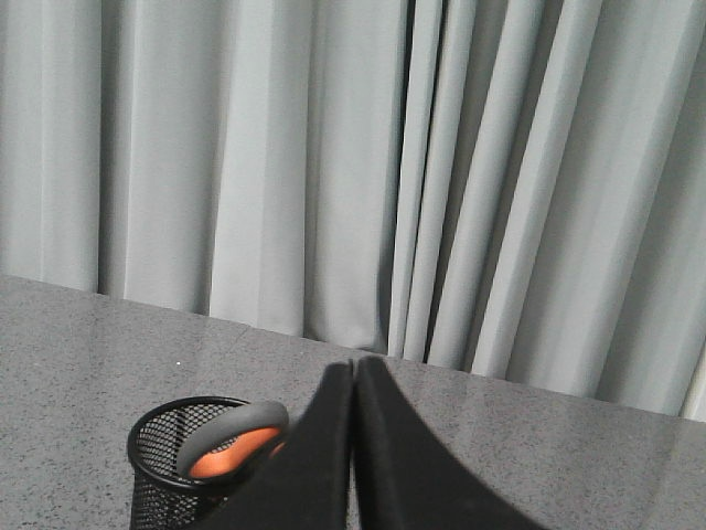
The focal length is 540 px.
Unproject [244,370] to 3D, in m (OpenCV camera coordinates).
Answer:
(-0.124, 0.129, 0.596)

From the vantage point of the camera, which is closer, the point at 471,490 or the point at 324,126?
the point at 471,490

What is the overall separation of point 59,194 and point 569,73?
639mm

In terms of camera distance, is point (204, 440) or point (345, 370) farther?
point (204, 440)

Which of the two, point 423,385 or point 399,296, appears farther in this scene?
point 399,296

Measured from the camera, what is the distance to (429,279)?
703 millimetres

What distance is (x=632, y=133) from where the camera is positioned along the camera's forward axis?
651 mm

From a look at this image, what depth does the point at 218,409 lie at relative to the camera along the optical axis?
1.156ft

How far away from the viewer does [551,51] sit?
642 mm

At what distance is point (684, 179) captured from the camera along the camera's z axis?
66.6 centimetres

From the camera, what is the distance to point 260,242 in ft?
2.22

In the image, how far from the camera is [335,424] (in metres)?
0.09

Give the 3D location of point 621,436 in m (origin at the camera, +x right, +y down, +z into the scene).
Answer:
(0.294, 0.203, 0.606)

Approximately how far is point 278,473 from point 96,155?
2.346ft

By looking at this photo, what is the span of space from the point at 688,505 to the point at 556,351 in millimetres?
254

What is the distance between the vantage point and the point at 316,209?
0.72m

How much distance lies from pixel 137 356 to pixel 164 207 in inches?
7.75

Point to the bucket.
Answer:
[167,465]
